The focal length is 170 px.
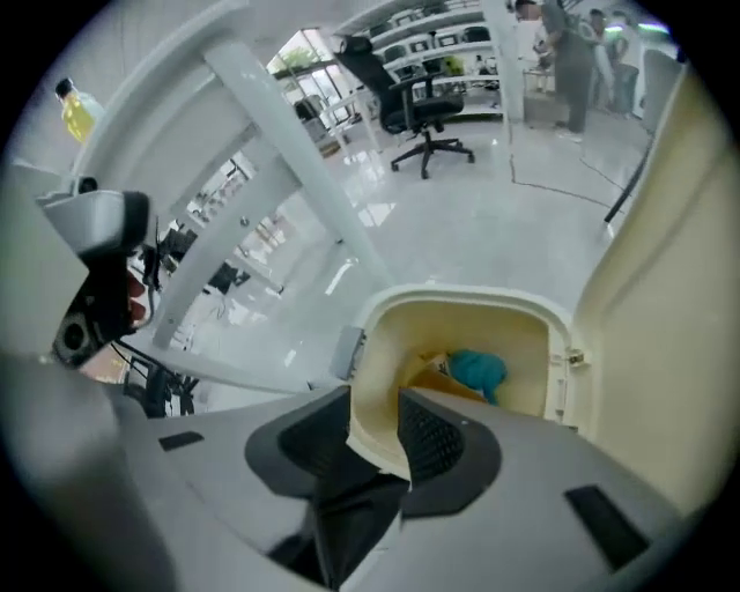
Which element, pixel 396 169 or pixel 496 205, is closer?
pixel 496 205

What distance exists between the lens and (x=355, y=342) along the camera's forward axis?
0.210 meters

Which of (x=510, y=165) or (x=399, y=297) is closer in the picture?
(x=399, y=297)

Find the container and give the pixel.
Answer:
(429,372)

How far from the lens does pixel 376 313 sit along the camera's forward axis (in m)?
0.224

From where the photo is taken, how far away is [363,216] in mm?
1090

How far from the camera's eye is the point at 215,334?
3.838 feet

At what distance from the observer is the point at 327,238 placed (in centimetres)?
115.4

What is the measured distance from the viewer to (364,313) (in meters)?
0.227

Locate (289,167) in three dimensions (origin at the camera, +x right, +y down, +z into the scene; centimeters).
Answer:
(-11.8, -19.1, 20.3)

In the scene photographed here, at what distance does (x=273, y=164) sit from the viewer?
19.3 cm

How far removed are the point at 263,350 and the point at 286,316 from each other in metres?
0.235

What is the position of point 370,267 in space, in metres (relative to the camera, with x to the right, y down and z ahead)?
(-0.002, -0.070, 0.376)

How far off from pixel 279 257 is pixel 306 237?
0.934ft

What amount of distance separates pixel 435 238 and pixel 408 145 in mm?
1690

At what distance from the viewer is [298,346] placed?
78.3 cm

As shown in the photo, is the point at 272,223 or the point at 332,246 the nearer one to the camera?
the point at 332,246

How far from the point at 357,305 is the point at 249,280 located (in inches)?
45.93
